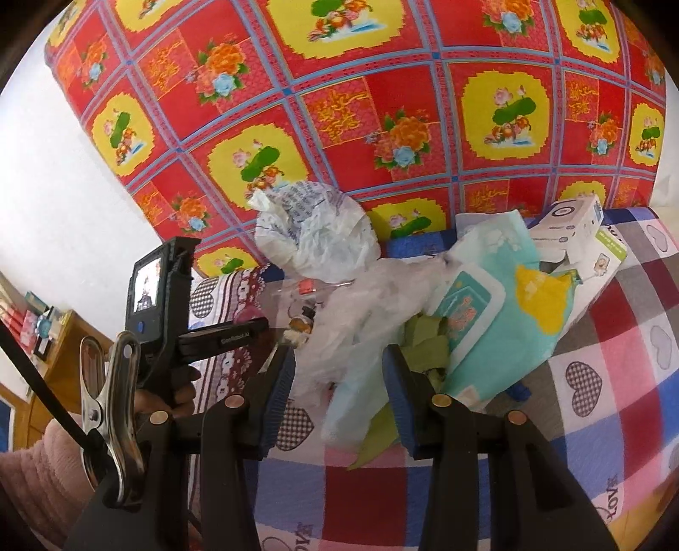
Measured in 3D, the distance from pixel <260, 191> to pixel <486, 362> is 27.6 centimeters.
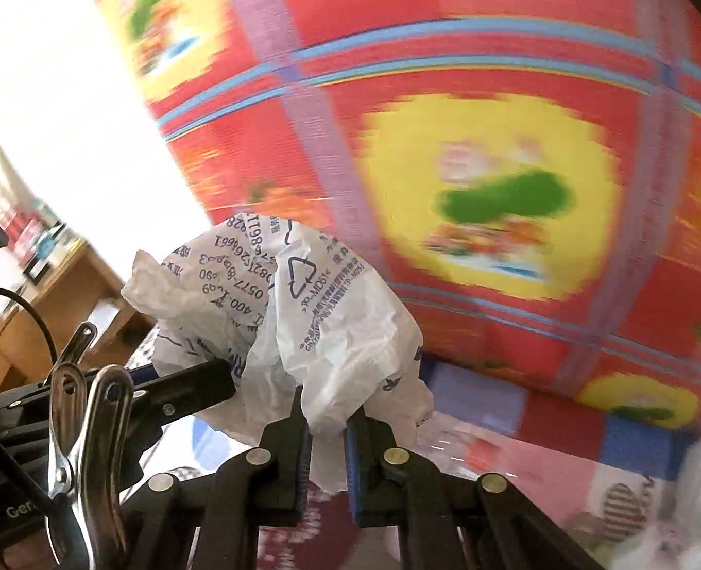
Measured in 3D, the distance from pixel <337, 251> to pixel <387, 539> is 17.3 centimeters.
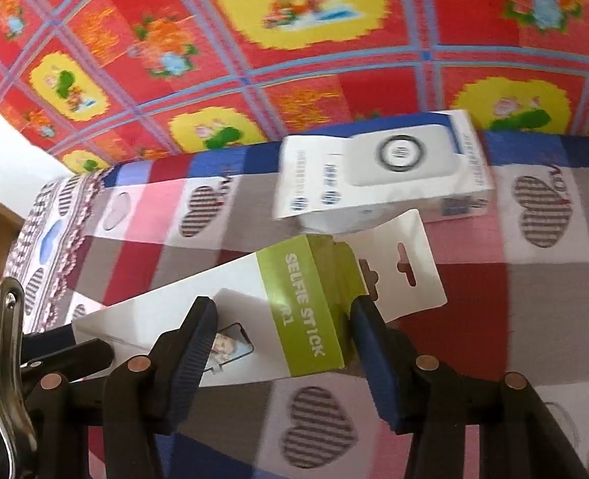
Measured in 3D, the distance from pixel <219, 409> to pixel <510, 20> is 33.6 centimeters.
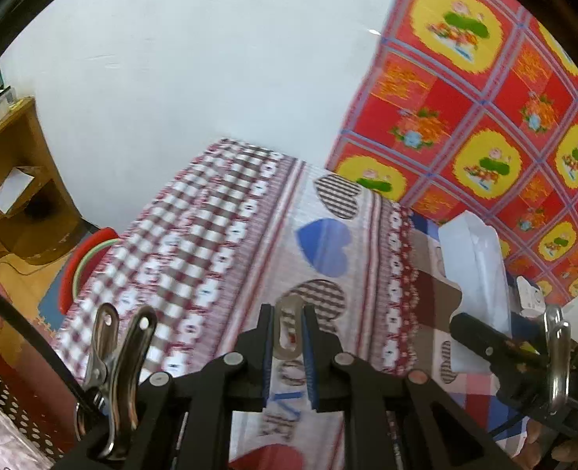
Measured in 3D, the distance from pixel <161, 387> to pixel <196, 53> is 39.9 centimeters.
